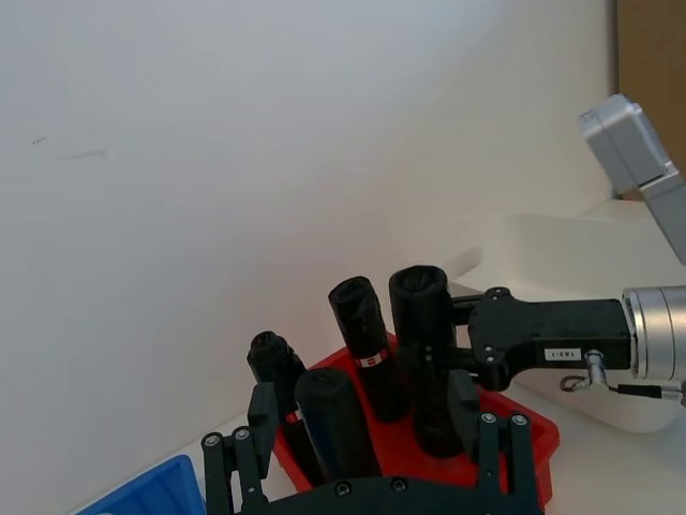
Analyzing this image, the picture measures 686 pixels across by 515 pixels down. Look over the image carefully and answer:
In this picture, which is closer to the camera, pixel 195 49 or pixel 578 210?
pixel 195 49

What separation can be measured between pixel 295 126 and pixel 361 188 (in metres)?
0.121

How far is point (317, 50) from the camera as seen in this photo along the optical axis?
506 millimetres

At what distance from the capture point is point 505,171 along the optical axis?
27.14 inches

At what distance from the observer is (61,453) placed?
447 mm

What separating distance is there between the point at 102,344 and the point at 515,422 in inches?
17.21

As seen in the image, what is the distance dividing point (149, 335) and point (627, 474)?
47.3cm

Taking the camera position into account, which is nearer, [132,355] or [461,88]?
[132,355]

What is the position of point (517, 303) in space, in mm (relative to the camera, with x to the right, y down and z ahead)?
(125, 37, 305)

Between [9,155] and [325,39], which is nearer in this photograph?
[9,155]

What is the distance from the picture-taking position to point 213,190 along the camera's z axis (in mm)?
477

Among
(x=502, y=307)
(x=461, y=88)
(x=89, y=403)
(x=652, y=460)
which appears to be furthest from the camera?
(x=461, y=88)

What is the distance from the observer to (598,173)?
0.812 m

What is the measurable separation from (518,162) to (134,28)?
57.9 cm

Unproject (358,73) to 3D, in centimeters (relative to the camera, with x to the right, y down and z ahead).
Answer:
(1.7, -22.6, 53.6)

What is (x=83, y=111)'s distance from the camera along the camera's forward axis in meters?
0.406

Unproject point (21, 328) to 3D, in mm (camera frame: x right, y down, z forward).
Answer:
(-317, 76, 411)

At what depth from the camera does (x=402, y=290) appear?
294 mm

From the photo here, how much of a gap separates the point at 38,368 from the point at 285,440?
0.872 ft

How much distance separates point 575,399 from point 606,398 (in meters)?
0.037

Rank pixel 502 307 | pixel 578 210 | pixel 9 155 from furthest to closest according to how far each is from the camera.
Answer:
pixel 578 210
pixel 9 155
pixel 502 307

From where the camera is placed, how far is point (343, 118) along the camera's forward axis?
53.6cm

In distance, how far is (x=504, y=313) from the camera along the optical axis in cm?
29.8
